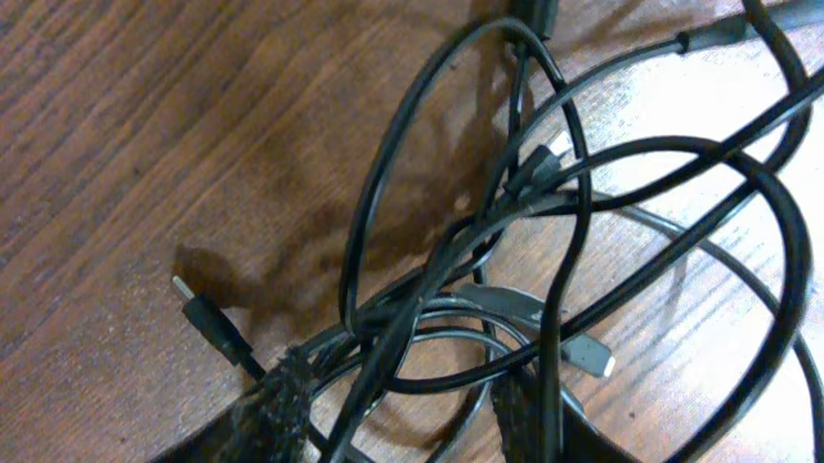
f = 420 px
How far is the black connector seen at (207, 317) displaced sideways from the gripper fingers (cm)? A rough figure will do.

6 cm to the left

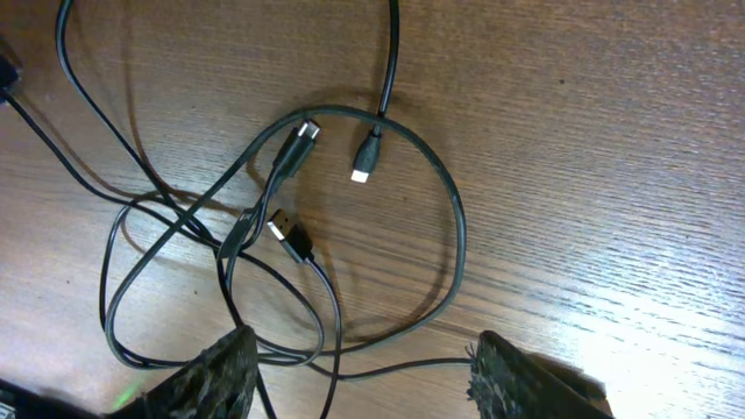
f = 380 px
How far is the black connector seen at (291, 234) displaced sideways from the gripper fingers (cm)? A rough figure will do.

4 cm to the left

